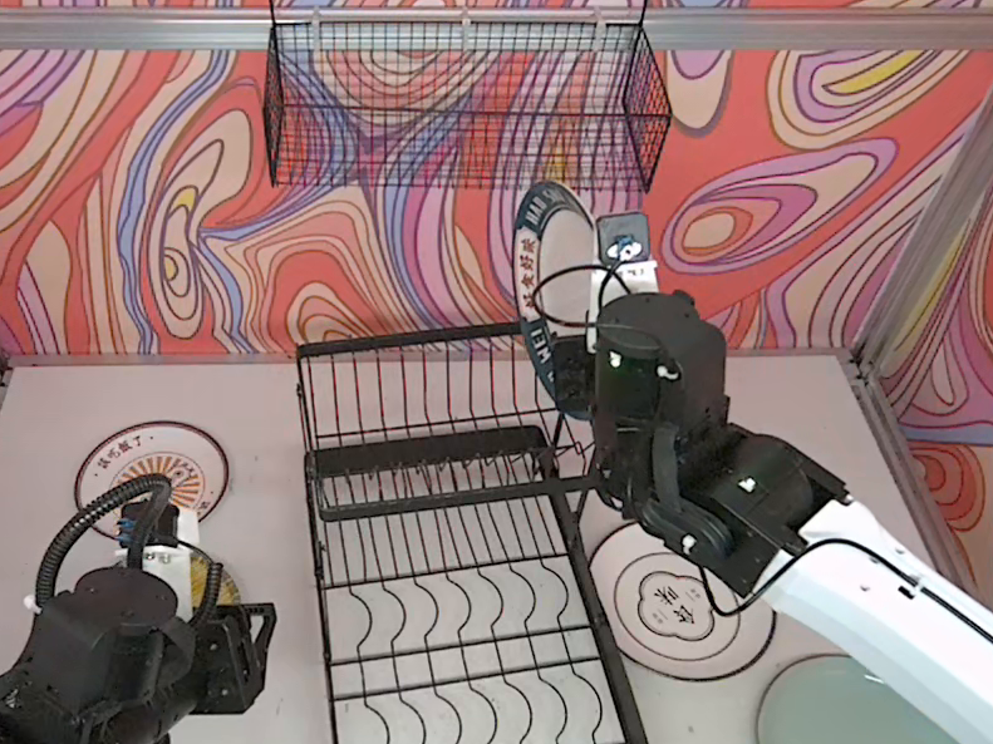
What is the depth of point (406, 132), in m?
1.034
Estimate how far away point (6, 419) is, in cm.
117.6
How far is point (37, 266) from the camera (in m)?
1.145
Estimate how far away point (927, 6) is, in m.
0.918
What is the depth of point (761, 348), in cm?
127.9
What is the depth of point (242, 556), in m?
1.053
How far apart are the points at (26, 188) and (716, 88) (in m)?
0.784
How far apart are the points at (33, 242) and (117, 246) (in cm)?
9.9
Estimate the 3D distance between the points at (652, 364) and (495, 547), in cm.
53.2
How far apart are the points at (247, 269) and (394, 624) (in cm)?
49.6
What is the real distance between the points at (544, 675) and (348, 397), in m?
0.341
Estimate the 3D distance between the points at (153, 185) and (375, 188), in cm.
25.9
